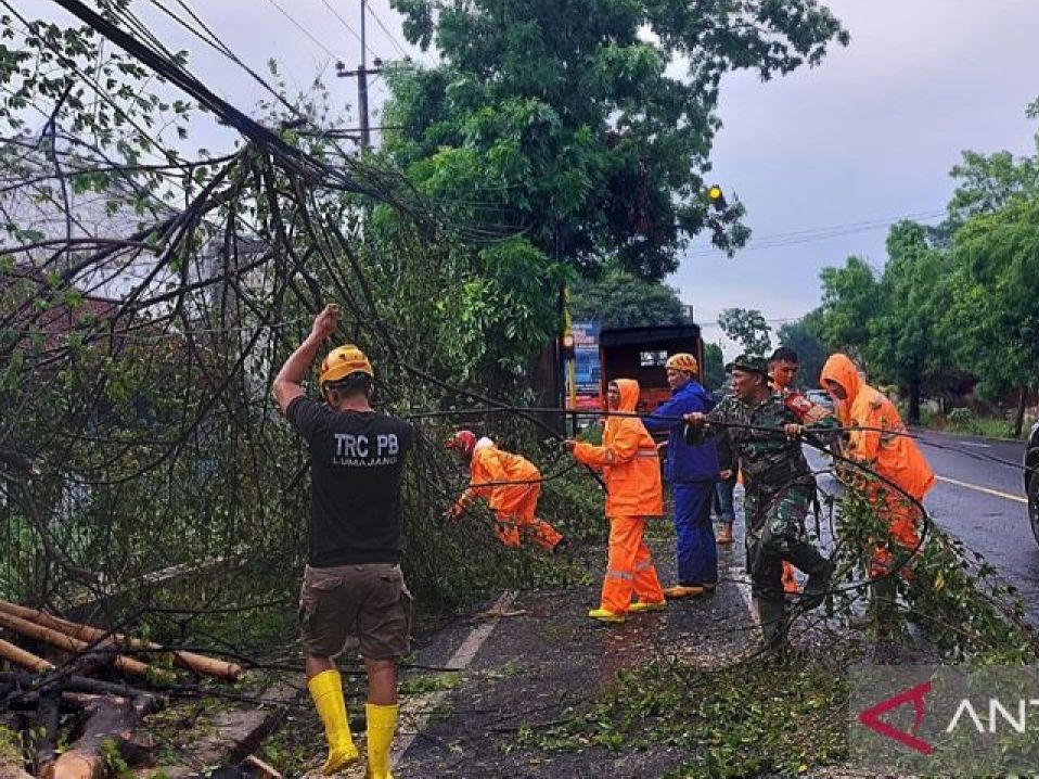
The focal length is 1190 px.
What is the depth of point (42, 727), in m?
4.916
